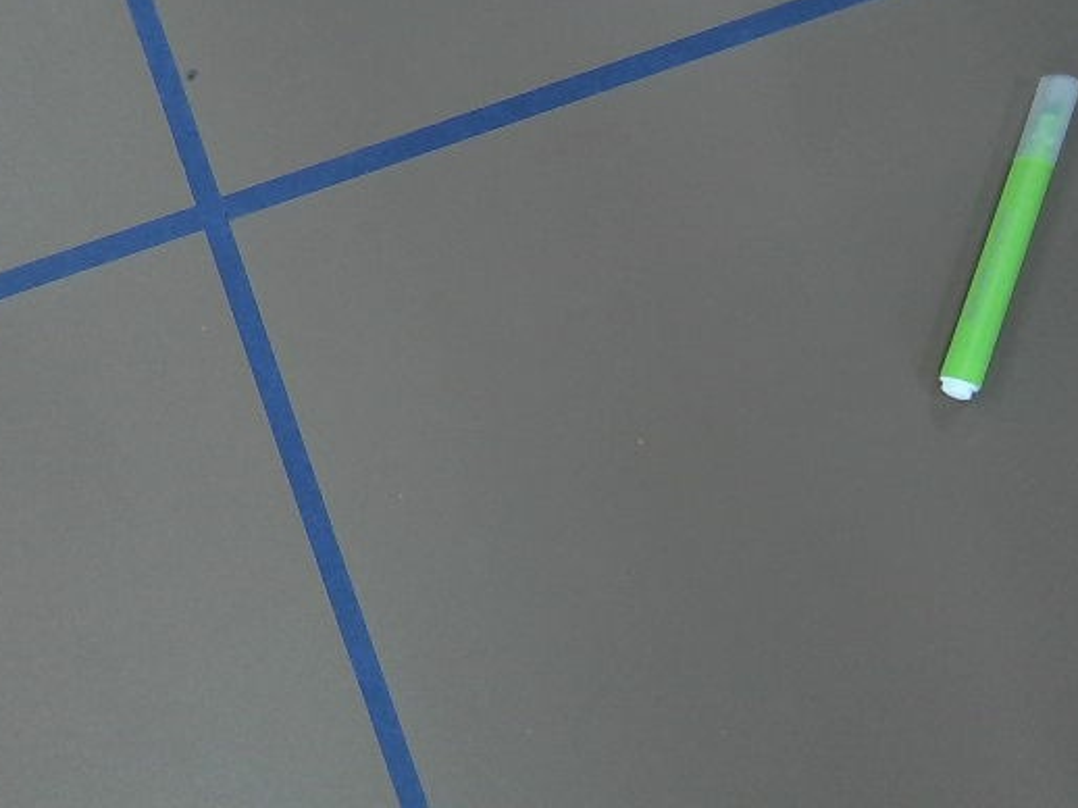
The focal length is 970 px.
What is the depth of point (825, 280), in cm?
38.7
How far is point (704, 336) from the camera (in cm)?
38.5
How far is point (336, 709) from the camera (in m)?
0.374
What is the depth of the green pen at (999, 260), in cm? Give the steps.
True size ≈ 13.5 cm
Edges: (954, 398), (1061, 76)
Size in the image = √((1061 − 954)² + (398 − 76)²) = 339 px
Distance = focal length × true size ÷ size in the image = 970 × 13.5 ÷ 339 = 38.6 cm
